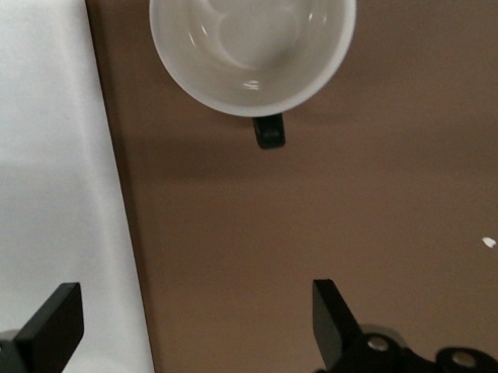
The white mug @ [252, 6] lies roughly 180 mm from the fingertips.
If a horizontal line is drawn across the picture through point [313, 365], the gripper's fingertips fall above it.
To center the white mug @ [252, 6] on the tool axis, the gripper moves 31 mm right and 139 mm up.
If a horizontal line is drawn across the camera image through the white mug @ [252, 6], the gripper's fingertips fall below it.
